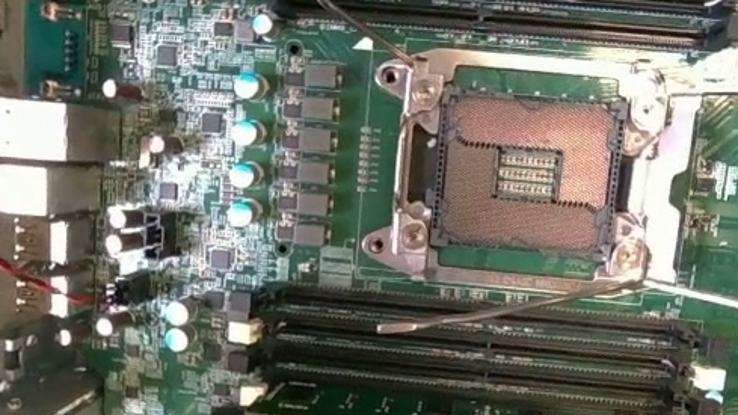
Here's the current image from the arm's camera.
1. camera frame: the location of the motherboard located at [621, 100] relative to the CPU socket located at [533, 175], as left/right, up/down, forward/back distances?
Right 2.8 centimetres, up 2.4 centimetres and back 0.4 centimetres
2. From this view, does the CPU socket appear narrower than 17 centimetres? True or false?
True
